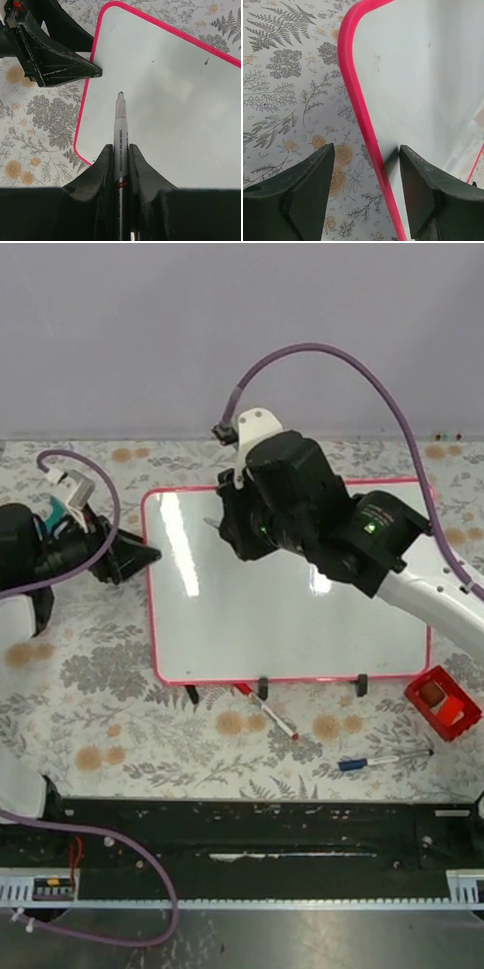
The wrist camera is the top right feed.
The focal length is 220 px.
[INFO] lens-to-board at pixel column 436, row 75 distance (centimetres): 17.5
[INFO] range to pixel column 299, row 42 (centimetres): 38.4
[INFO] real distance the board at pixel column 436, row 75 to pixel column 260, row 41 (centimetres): 30.2
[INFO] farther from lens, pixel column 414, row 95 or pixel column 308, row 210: pixel column 414, row 95
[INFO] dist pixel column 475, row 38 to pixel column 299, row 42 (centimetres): 28.4
